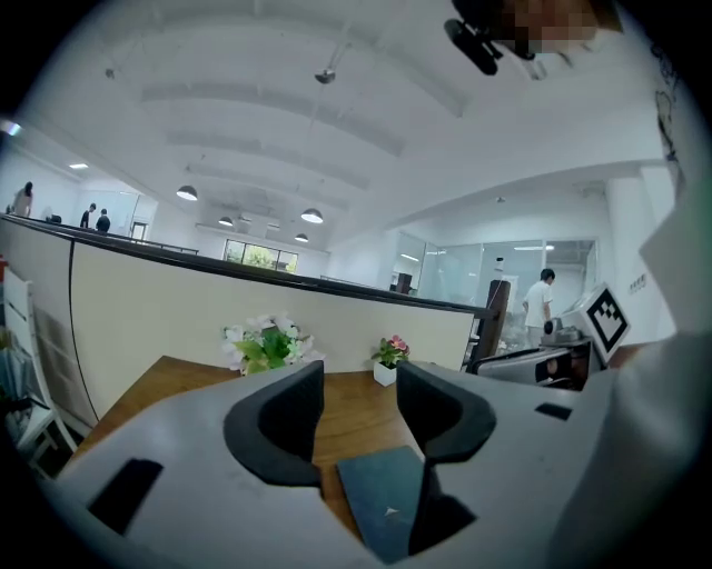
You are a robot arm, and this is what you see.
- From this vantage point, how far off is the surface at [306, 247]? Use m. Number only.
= 5.26
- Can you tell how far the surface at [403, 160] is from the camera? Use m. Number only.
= 2.85
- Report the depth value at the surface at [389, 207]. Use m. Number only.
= 3.00
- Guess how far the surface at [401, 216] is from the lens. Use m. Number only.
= 2.65
